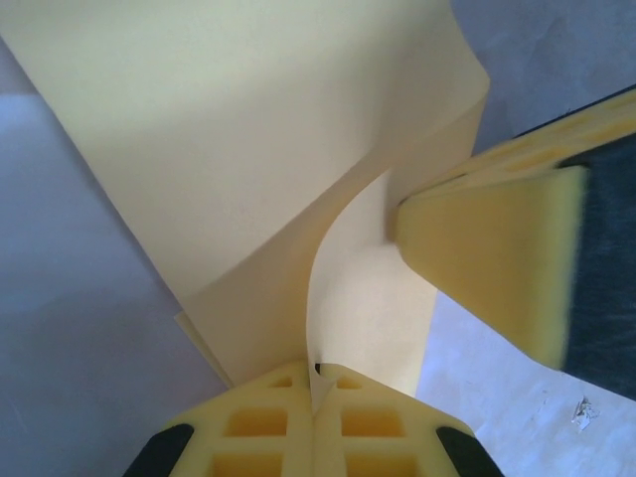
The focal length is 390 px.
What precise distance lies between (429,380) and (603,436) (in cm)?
10.8

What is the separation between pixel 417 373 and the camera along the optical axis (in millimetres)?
110

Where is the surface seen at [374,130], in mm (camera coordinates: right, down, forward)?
(15, -27, 94)

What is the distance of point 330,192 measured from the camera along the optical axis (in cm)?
9.1

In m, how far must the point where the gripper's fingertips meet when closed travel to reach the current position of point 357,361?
0.012

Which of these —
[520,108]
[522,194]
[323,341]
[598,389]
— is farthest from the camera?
[598,389]

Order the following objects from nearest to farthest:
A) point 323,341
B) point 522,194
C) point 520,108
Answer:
1. point 522,194
2. point 323,341
3. point 520,108

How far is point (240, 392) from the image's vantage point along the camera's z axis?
7.6cm

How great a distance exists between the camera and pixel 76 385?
0.073 meters

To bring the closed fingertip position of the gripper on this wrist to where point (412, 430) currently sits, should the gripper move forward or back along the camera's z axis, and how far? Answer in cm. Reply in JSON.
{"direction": "back", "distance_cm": 3.1}

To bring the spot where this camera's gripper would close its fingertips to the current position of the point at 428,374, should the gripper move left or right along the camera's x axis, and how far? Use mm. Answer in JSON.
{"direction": "right", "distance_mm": 33}

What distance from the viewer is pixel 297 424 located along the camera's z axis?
6.5cm

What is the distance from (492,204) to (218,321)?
0.058 meters

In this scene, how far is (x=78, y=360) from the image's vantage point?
7.2 cm

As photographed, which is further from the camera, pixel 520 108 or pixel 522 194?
pixel 520 108

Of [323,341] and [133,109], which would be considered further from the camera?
[323,341]

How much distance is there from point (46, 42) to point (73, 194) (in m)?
0.025

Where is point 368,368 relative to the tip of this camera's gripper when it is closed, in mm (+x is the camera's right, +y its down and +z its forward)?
(14, -2, 6)

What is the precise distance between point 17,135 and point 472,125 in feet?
0.343

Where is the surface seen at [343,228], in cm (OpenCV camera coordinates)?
(0.8, -0.3, 9.3)

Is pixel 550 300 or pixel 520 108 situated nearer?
pixel 550 300

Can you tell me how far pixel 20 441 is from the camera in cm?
7.0

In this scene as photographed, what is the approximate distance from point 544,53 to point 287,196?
0.316 feet

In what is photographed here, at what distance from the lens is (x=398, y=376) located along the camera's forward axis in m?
0.105

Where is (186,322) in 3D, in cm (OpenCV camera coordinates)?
(-2.6, 1.7, 8.0)

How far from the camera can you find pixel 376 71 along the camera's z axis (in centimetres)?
9.3

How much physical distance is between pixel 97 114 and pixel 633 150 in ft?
0.276
